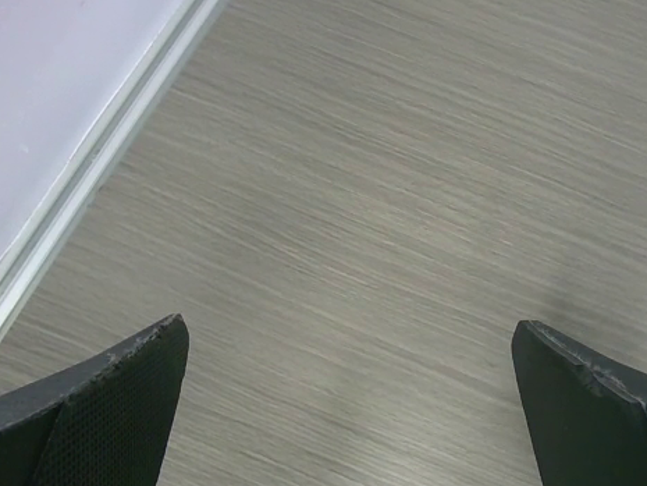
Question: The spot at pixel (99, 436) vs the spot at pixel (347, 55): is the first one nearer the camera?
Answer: yes

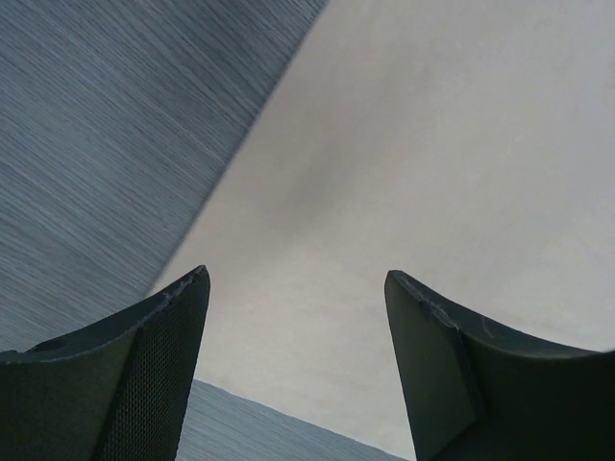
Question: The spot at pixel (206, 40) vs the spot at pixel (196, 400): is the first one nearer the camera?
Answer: yes

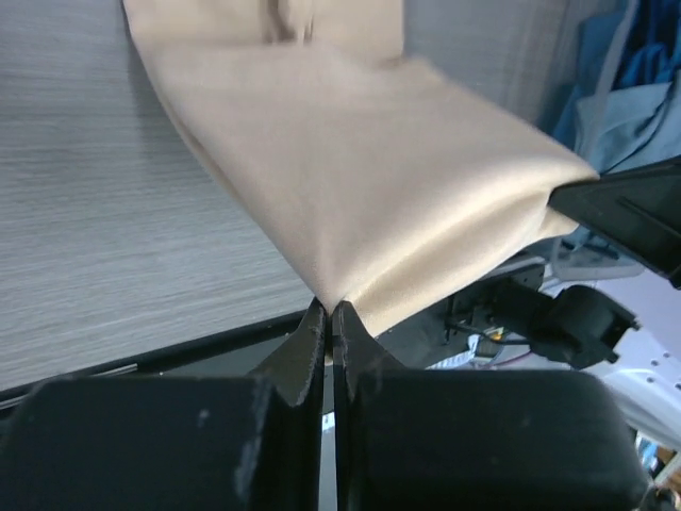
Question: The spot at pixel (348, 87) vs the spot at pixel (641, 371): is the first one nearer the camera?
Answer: yes

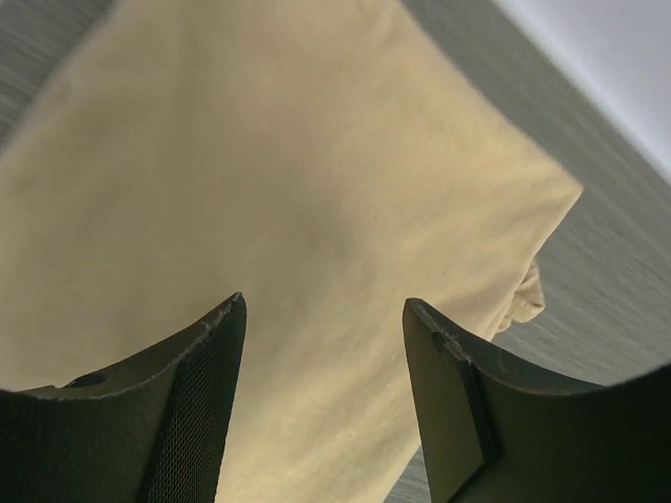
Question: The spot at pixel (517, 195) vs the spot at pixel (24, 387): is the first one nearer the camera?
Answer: no

